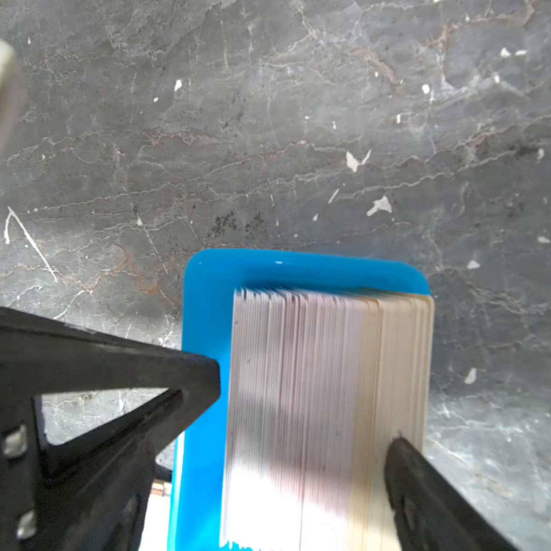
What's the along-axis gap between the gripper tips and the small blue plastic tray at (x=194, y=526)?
1.2 cm
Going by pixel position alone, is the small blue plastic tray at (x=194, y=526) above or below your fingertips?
below
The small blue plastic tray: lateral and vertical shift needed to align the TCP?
3.5 cm left, then 6.3 cm down
